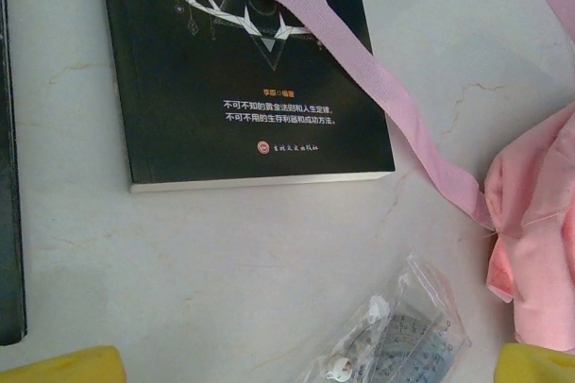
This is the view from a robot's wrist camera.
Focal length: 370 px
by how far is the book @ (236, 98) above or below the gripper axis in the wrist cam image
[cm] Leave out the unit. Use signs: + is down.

-4.8

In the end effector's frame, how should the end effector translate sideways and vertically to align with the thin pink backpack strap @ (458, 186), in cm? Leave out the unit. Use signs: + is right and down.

(+11.3, +2.6)

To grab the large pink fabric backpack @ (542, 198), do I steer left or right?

right

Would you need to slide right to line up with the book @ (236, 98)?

No.

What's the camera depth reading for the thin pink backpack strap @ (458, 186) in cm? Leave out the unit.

27.7

